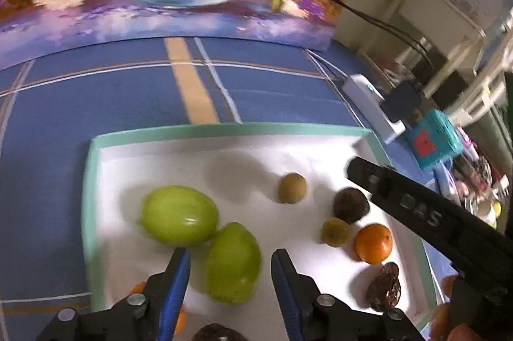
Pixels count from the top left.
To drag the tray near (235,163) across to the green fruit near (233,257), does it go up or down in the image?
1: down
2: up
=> 1: down
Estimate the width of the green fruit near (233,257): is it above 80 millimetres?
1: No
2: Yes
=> 1: No
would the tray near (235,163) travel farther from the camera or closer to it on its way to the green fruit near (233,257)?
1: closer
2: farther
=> 1: closer
